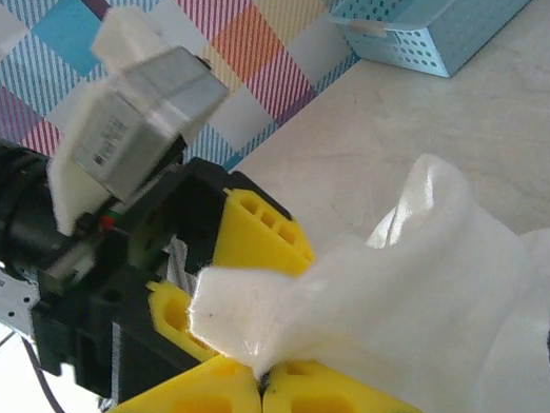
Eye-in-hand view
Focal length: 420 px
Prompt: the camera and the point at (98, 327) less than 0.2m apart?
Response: Yes.

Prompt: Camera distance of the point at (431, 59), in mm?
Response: Roughly 497mm.

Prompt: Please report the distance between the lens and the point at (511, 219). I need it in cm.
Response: It's roughly 35.9cm from the lens.

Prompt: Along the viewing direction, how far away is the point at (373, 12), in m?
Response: Roughly 0.639m from the viewpoint.

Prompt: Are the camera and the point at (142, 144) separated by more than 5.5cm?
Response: Yes.

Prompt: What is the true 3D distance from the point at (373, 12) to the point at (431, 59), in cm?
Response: Straight line: 19.0cm.

